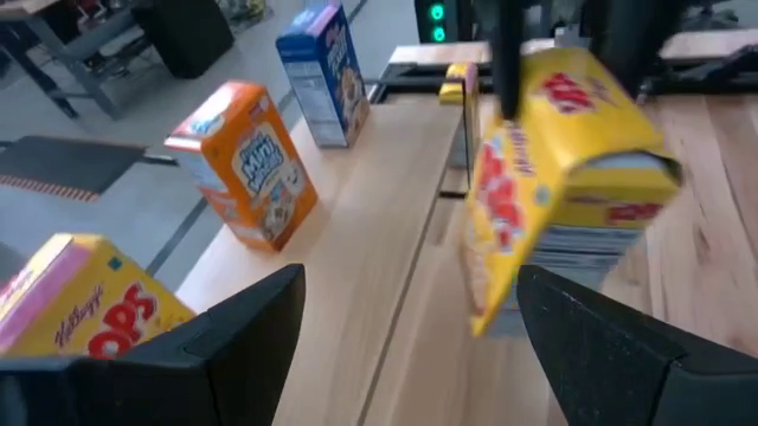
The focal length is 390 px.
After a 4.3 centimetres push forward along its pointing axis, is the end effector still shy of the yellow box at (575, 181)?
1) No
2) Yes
1) No

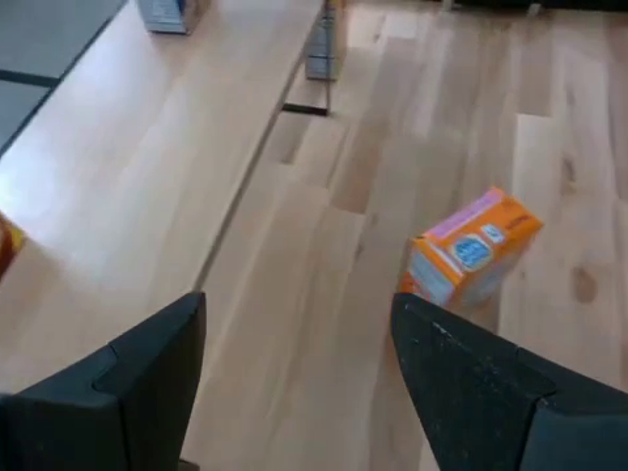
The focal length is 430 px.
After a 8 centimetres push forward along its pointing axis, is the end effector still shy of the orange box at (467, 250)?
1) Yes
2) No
1) Yes

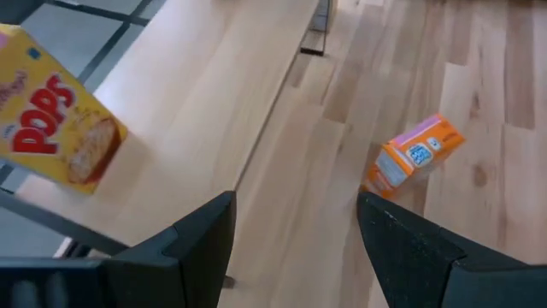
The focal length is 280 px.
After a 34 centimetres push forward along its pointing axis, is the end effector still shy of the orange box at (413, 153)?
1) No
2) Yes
1) No

